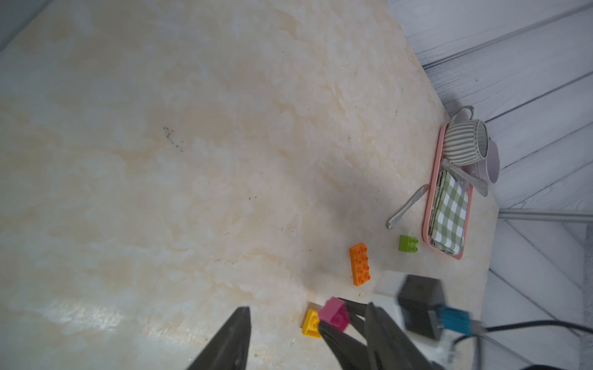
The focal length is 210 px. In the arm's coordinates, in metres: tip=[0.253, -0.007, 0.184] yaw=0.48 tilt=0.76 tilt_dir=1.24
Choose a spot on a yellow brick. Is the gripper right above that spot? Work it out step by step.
Yellow brick: at (311, 323)
Going straight down, the gripper lands at: (217, 246)
Error right in the picture ≈ 0.126 m
Error up in the picture ≈ -0.117 m
Picture right, in the arm's axes = (cos(yaw), sin(yaw)) = (cos(0.48), sin(0.48)) = (0.887, 0.462)
Picture up, in the arm's axes = (-sin(yaw), cos(yaw)) = (-0.462, 0.887)
Move = error right × picture right + error up × picture up = 0.126 × (0.887, 0.462) + (-0.117) × (-0.462, 0.887) = (0.166, -0.046) m
New position = tip + move = (0.253, -0.007) + (0.166, -0.046) = (0.419, -0.053) m
Length of the move = √(0.166² + (-0.046)²) = 0.172 m
Lined up (within 0.02 m)? 0.172 ≥ 0.02, so no
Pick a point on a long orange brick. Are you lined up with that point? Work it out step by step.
Long orange brick: at (361, 263)
Going straight down, the gripper lands at: (217, 246)
Error right in the picture ≈ 0.228 m
Error up in the picture ≈ -0.051 m
Picture right, in the arm's axes = (cos(yaw), sin(yaw)) = (cos(0.48), sin(0.48)) = (0.887, 0.462)
Picture up, in the arm's axes = (-sin(yaw), cos(yaw)) = (-0.462, 0.887)
Move = error right × picture right + error up × picture up = 0.228 × (0.887, 0.462) + (-0.051) × (-0.462, 0.887) = (0.226, 0.060) m
New position = tip + move = (0.253, -0.007) + (0.226, 0.060) = (0.479, 0.053) m
Length of the move = √(0.226² + 0.060²) = 0.234 m
Lined up (within 0.02 m)? 0.234 ≥ 0.02, so no
